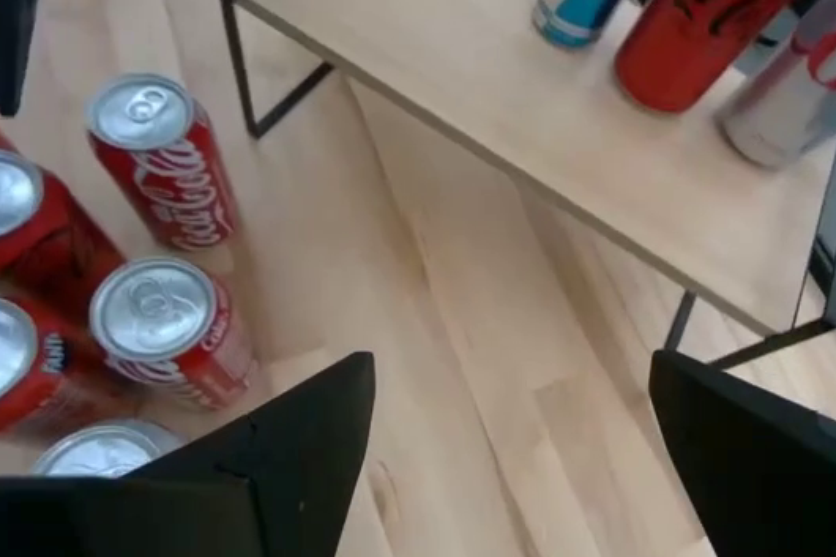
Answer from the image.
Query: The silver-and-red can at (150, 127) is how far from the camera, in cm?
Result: 28.5cm
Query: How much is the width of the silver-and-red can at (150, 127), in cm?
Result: 6.5cm
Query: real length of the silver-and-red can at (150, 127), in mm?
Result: 128mm
